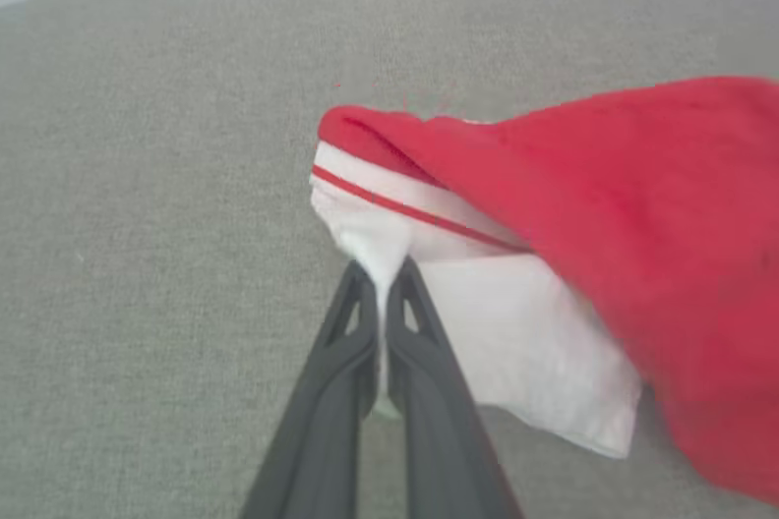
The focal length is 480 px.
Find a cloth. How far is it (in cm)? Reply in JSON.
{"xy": [757, 271], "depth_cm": 13.8}
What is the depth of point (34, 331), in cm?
19.6
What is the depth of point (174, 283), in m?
0.206
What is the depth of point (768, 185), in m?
0.150
